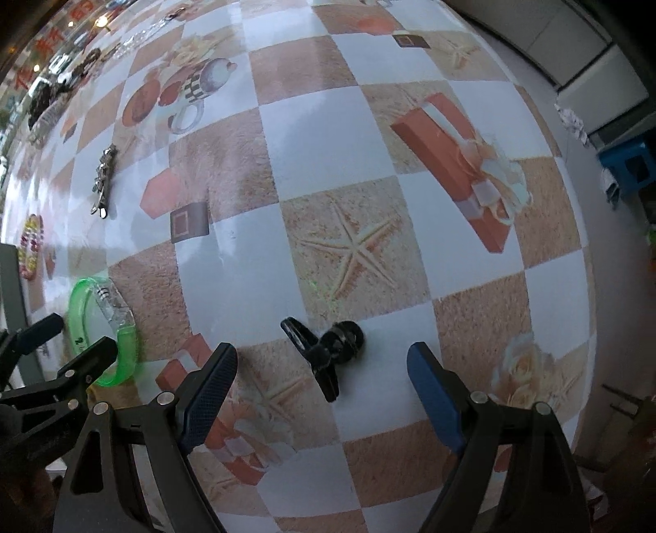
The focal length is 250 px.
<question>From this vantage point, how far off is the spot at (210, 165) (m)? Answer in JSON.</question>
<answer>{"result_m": 0.124}</answer>
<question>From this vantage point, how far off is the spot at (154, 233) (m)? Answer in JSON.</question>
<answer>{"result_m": 0.125}</answer>
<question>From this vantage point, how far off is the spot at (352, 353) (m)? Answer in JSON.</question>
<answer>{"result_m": 0.106}</answer>
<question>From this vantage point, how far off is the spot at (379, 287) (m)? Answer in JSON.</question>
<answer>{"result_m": 0.119}</answer>
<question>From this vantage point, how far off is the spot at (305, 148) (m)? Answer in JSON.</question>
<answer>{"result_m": 0.122}</answer>
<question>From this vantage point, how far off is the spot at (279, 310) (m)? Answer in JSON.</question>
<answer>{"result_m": 0.122}</answer>
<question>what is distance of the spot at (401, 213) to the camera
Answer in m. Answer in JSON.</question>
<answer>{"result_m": 0.119}</answer>
